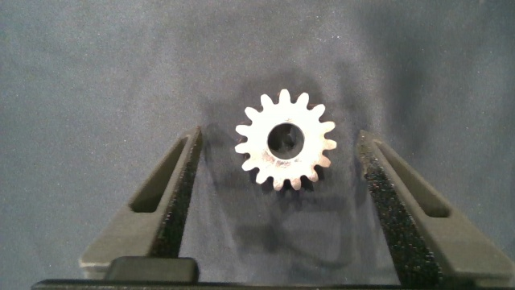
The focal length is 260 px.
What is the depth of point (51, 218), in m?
0.140
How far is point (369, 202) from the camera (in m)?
0.137
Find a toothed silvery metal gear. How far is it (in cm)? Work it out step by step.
Location: (279, 165)
Opposite edges: (283, 89), (287, 179)
Size in the image = sqrt((287 - 283)^2 + (179 - 89)^2) = 90 px
Real size ≈ 3.8 cm
Depth = focal length * real size / size in the image = 260 * 3.8 / 90 = 11.0 cm
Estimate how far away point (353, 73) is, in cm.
12.8
